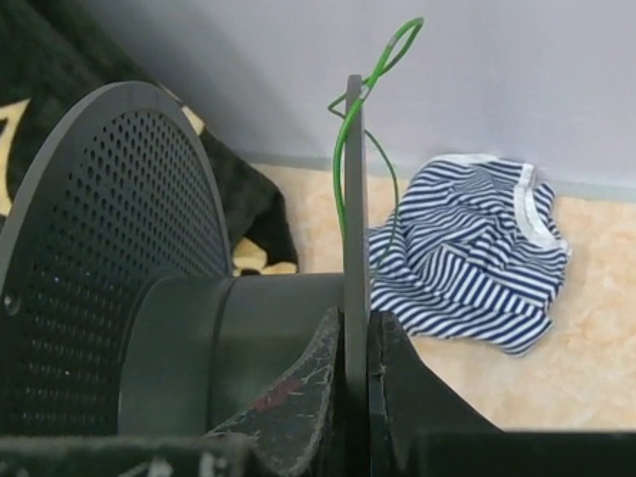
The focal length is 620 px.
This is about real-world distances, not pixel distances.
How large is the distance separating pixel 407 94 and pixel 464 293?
241mm

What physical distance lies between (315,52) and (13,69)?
0.976ft

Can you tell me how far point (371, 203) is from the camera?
754 millimetres

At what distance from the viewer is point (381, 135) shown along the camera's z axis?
2.538 feet

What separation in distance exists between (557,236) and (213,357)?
0.568 metres

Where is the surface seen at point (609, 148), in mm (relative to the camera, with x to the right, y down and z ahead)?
(327, -101, 664)

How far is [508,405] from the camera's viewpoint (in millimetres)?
586

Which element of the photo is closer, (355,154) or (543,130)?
(355,154)

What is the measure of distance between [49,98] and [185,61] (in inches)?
9.06

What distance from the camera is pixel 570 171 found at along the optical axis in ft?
2.334

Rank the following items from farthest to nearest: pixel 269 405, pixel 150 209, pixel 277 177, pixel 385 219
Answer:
pixel 277 177
pixel 385 219
pixel 150 209
pixel 269 405

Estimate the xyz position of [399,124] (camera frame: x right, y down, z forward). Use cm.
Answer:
(10.0, -13.8, 74.5)

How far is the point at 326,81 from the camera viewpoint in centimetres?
72.5

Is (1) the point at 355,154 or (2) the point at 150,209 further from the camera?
(2) the point at 150,209

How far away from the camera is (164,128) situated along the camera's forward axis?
0.615ft

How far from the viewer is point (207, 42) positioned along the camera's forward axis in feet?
2.424

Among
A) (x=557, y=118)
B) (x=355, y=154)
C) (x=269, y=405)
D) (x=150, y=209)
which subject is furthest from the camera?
(x=557, y=118)

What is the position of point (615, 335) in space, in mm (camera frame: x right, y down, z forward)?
(298, 97, 594)

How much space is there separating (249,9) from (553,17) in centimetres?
31.8

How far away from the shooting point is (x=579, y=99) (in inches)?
24.54

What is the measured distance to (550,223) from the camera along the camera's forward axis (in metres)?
0.664

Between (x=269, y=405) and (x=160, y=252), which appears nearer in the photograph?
(x=269, y=405)
